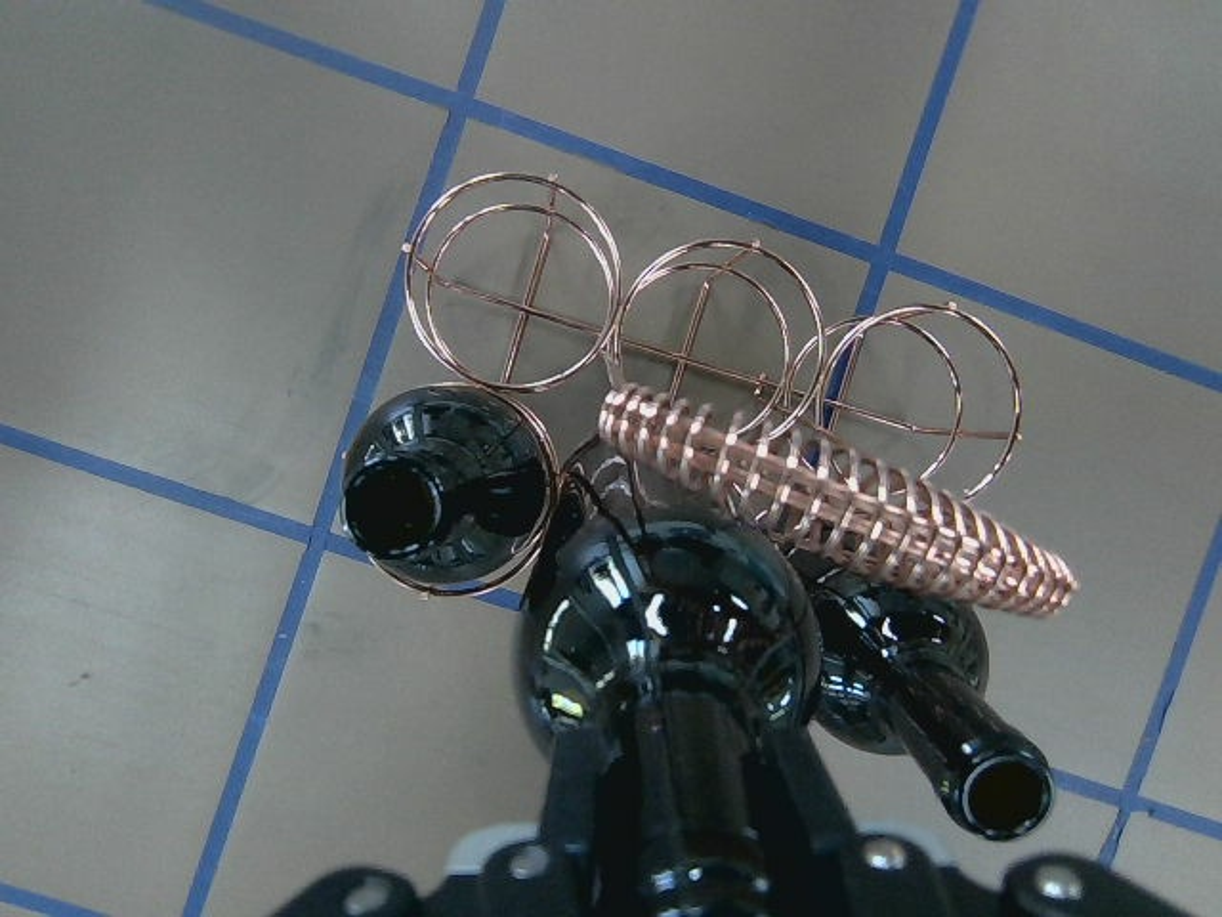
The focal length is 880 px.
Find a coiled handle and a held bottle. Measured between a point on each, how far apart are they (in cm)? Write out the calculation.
Coiled handle: pixel (841, 505), depth ≈ 15.0 cm
Held bottle: pixel (671, 614), depth ≈ 18.4 cm
Difference across the image ≈ 3.7 cm
Depth difference = 18.4 - 15.0 = 3.4 cm
Total distance = sqrt(difference across the image^2 + depth difference^2) = sqrt(3.7^2 + 3.4^2) = 5.0 cm
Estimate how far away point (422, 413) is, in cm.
29.6
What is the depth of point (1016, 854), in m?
0.49
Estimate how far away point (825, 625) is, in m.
0.33
